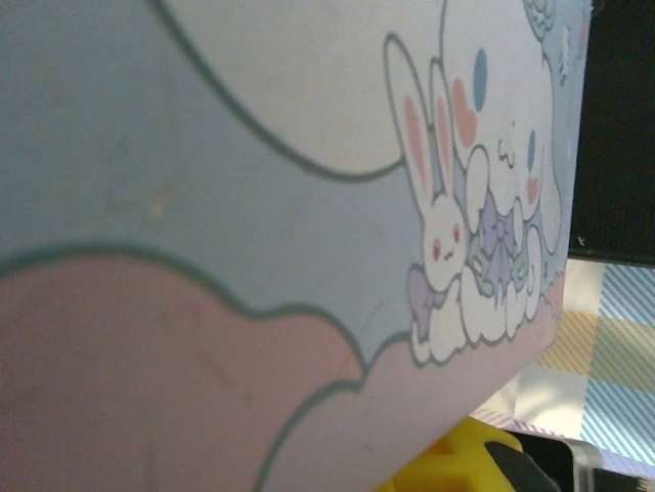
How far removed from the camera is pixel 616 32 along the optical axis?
0.427 metres

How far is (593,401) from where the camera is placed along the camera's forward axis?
0.549 meters

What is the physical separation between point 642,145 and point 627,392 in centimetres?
33.1

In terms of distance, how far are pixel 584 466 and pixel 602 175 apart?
360 millimetres

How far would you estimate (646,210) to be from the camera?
40.1cm

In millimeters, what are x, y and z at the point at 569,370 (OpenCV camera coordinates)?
(355, 176, 570)

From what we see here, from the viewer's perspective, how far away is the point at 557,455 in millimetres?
179

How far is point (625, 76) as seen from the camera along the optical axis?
41.9 centimetres

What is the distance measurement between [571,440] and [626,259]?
31.7cm

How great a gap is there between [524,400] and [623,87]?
435mm

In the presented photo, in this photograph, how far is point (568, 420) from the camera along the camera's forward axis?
562mm

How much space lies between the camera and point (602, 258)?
0.428 m

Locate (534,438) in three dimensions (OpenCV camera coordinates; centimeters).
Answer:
(10.1, 9.0, 18.9)

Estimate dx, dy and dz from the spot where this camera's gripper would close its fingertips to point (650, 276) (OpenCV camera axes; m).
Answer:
(0.440, 0.004, 0.440)

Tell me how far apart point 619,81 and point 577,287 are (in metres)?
0.288

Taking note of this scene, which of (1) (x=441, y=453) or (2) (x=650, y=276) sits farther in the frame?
(2) (x=650, y=276)

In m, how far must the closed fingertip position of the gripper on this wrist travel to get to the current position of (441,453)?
0.037

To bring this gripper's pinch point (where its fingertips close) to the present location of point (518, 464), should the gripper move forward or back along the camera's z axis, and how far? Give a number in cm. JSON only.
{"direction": "back", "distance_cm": 3.5}

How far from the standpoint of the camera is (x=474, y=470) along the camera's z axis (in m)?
0.056

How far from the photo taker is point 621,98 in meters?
0.420

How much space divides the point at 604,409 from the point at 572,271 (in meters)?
0.191

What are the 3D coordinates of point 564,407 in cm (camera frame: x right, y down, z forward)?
(34.6, 22.8, 56.7)
